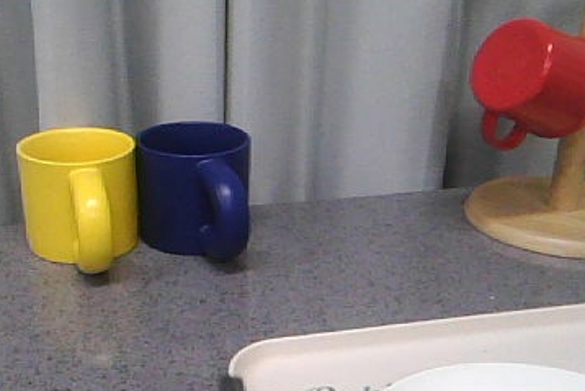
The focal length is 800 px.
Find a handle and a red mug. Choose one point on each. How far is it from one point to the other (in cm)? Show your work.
Handle: at (93, 251), depth ≈ 55.3 cm
Red mug: at (541, 76), depth ≈ 53.3 cm
Offset across the image ≈ 32.1 cm
Depth offset = 55.3 - 53.3 = 2.0 cm
Distance = √(offset across the image² + depth offset²) = √(32.1² + 2.0²) = 32.2 cm
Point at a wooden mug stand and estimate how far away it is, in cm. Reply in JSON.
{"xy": [566, 215], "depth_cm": 64.6}
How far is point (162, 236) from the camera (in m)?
0.617
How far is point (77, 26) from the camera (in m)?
0.612
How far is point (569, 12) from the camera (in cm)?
67.5
